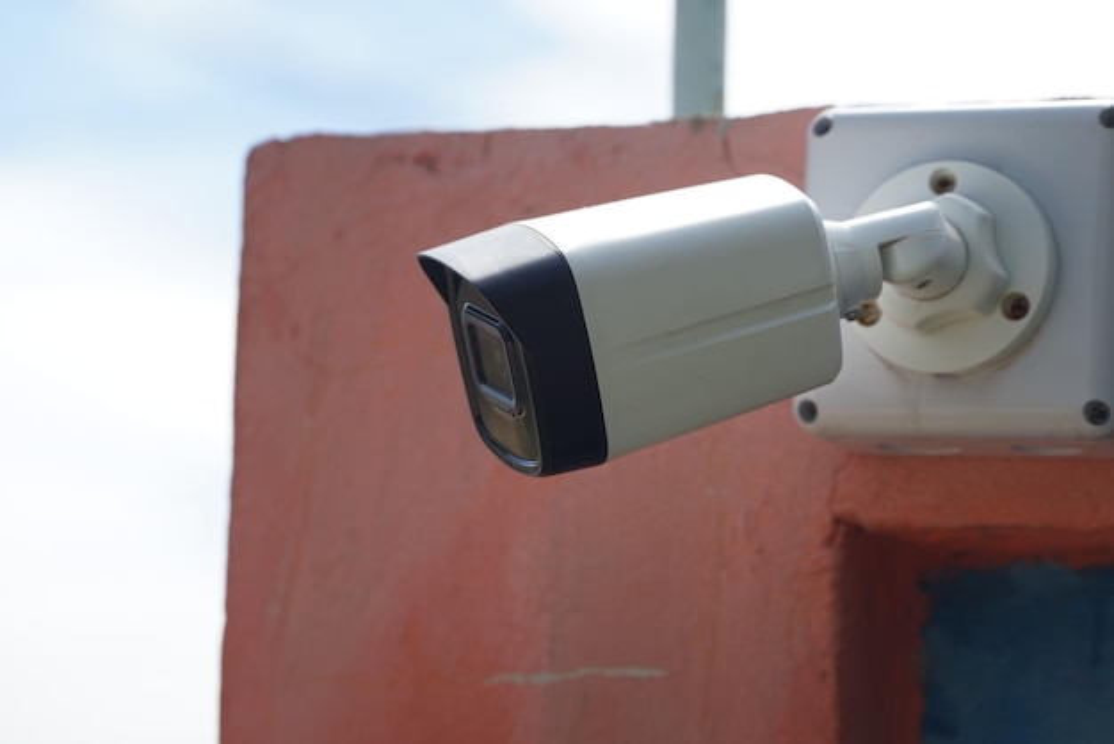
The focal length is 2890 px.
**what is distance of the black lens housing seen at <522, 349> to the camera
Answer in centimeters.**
Maybe 94.9 cm.

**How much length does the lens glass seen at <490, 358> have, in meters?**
Estimated 0.039 m.

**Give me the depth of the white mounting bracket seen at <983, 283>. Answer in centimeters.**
Roughly 108.1 cm.

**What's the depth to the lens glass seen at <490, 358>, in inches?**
Somewhere near 38.8 in.

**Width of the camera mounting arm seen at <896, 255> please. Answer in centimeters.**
Close to 3.1 cm.

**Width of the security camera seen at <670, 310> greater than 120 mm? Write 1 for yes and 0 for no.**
0

